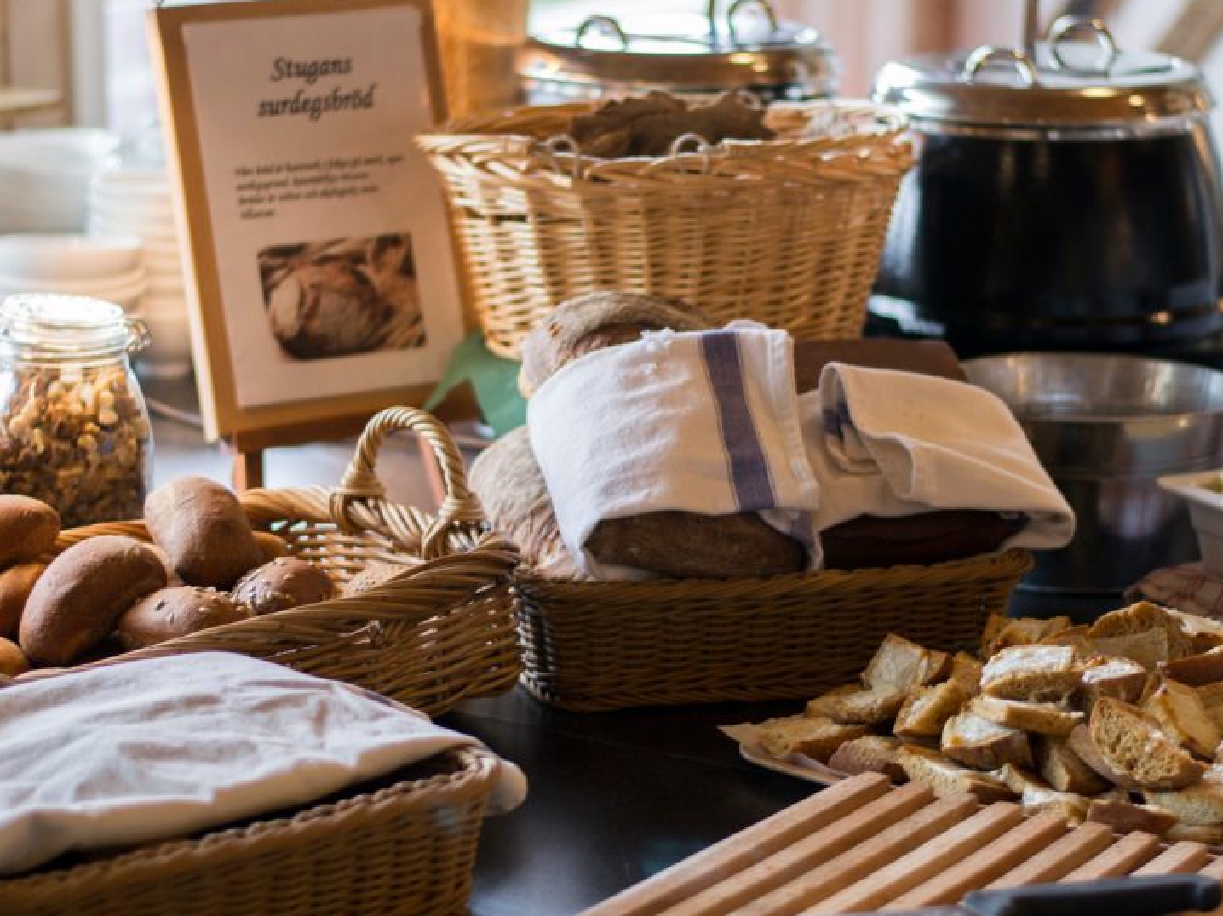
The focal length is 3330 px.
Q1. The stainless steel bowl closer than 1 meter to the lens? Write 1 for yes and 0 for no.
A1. 0

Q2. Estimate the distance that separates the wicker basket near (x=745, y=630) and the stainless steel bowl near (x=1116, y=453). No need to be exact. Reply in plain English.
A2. Between the wicker basket near (x=745, y=630) and the stainless steel bowl near (x=1116, y=453), the distance is 0.3 meters.

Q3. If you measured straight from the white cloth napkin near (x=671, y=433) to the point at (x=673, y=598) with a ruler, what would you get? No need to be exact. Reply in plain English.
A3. The estimated distance from the point at (x=673, y=598) to the white cloth napkin near (x=671, y=433) is 0.1 meters.

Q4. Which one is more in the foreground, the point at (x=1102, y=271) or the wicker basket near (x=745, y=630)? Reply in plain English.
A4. Of the point at (x=1102, y=271) and the wicker basket near (x=745, y=630), the camera is closer to the wicker basket near (x=745, y=630).

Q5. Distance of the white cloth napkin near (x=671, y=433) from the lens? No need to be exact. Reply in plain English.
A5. The depth at the white cloth napkin near (x=671, y=433) is 1.9 meters.

